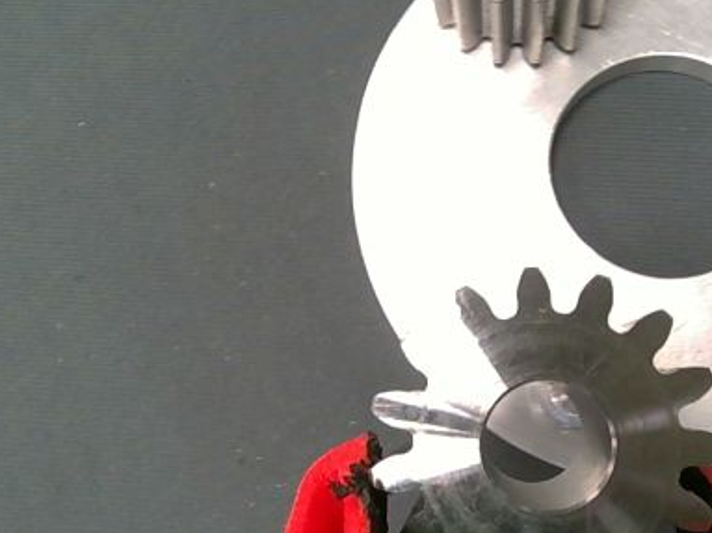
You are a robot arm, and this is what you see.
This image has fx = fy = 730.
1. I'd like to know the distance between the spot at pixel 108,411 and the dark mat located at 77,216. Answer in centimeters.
approx. 4.6 cm
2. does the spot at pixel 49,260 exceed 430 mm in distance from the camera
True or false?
false
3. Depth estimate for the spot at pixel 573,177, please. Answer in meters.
approx. 0.159 m
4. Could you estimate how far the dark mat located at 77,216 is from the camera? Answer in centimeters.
approx. 17.8 cm
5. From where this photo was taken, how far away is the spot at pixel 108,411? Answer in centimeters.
approx. 16.8 cm
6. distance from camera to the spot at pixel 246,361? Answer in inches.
approx. 6.5 in
